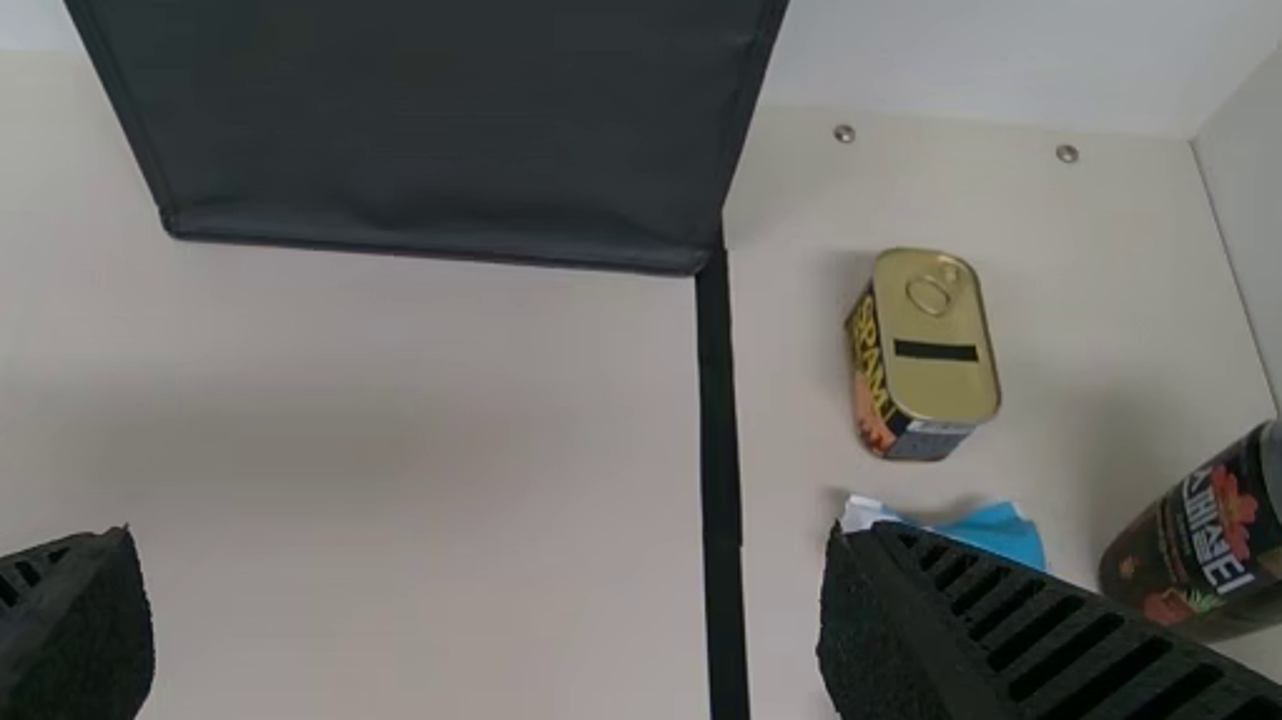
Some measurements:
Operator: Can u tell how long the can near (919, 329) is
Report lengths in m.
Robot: Around 0.11 m
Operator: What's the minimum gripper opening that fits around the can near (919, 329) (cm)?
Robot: Around 6 cm
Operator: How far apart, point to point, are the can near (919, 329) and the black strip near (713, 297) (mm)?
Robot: Around 110 mm
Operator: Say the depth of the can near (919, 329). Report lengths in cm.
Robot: Around 48 cm
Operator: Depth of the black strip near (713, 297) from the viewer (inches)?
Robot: Around 21 in
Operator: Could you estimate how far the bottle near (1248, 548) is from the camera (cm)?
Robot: Around 39 cm
